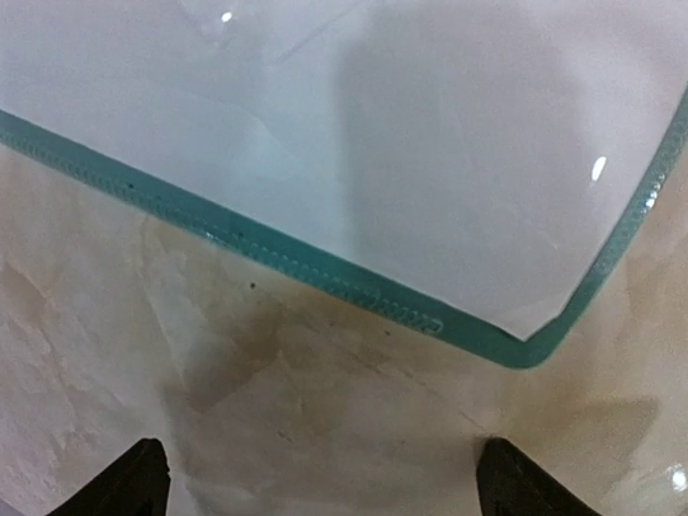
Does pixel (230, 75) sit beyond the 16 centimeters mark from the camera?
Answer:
No.
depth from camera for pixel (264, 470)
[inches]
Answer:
I'd estimate 4.2 inches.
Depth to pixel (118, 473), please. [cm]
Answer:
7.3 centimeters or so.
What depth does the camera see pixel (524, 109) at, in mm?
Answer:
Looks like 62 millimeters.
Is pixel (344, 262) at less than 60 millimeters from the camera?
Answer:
No.
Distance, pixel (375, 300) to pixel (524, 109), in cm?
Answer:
Around 4.3 centimeters, point to point.
